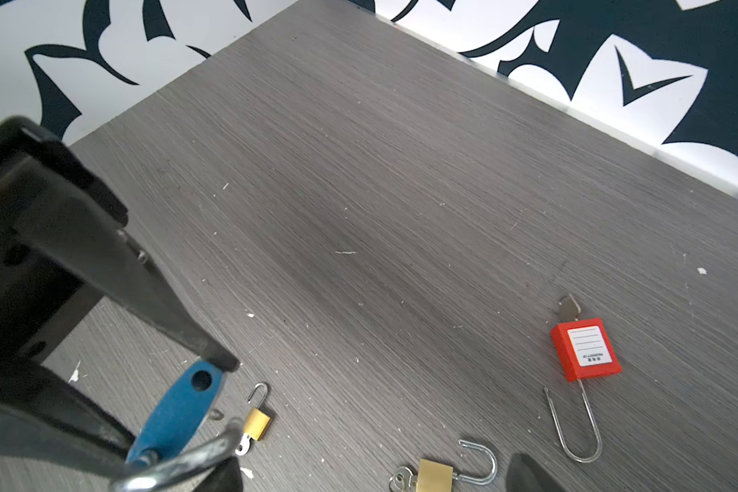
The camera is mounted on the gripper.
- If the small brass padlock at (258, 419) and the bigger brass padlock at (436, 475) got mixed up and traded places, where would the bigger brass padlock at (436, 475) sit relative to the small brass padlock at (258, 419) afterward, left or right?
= left
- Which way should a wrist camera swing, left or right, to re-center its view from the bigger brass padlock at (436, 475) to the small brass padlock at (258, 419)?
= left
